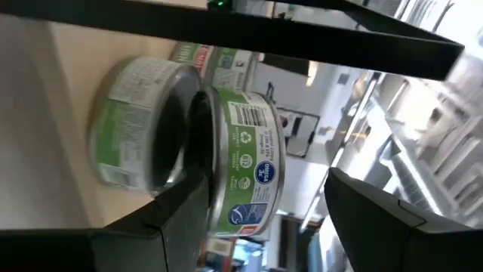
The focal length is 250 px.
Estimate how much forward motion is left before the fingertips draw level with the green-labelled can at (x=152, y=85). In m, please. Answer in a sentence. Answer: In the gripper's forward direction, the gap from the tips to the green-labelled can at (x=152, y=85) measures 0.025 m.
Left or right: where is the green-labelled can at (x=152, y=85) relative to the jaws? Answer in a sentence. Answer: To center on the green-labelled can at (x=152, y=85), the arm must translate left.
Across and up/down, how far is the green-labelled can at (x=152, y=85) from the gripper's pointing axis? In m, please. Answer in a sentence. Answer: To line the gripper up with the green-labelled can at (x=152, y=85) in its own frame, it should move 0.055 m left and 0.039 m up.
